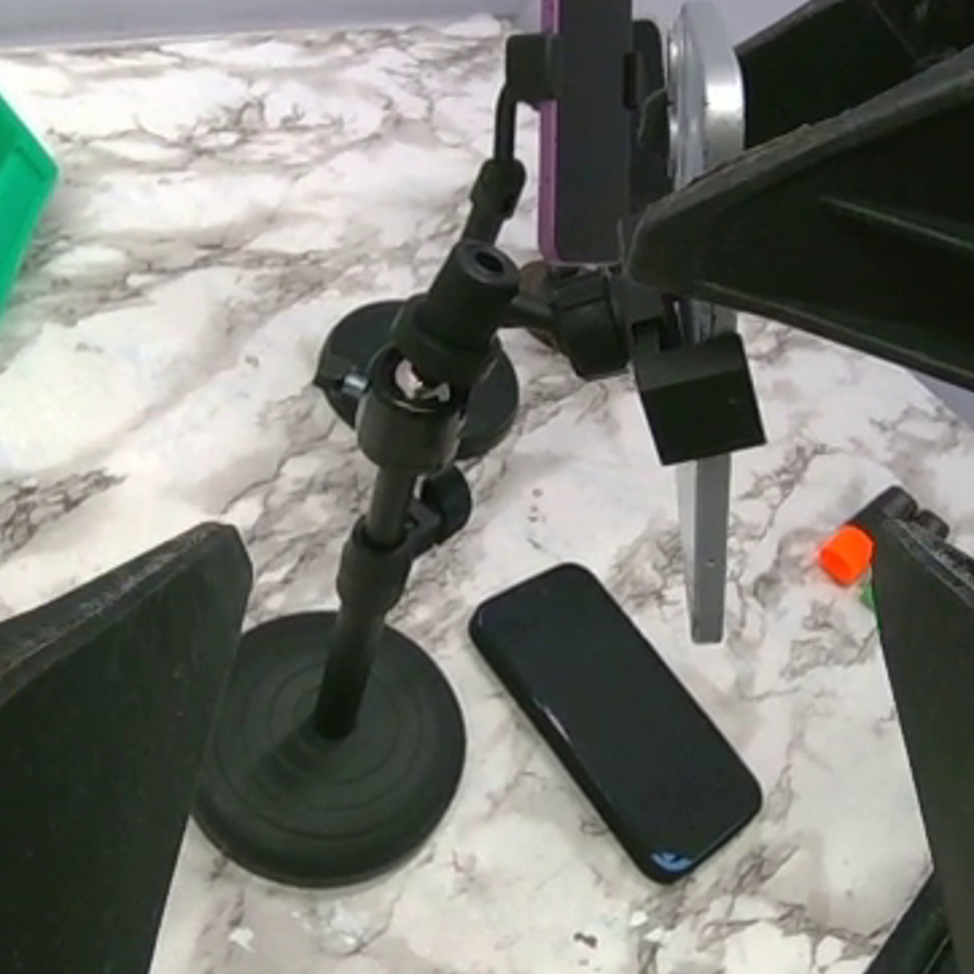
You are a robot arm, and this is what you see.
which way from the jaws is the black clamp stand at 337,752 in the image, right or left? left
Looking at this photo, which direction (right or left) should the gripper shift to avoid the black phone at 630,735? left
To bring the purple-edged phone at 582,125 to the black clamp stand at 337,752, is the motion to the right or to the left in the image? left
